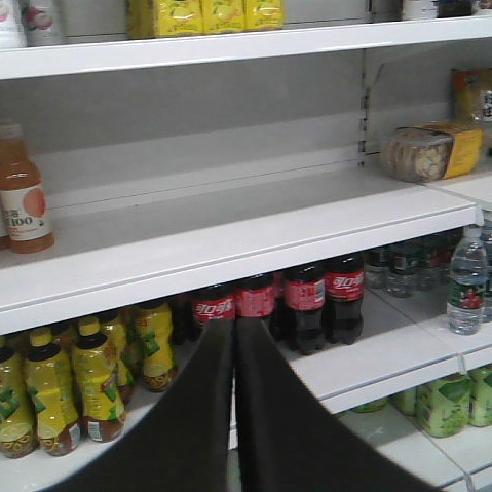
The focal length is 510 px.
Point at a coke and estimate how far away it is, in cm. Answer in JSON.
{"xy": [343, 276], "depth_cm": 95.7}
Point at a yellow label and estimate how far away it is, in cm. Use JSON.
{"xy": [266, 14], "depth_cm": 73.2}
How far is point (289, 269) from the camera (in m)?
0.951
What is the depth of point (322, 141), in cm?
110.8
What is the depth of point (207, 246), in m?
0.778
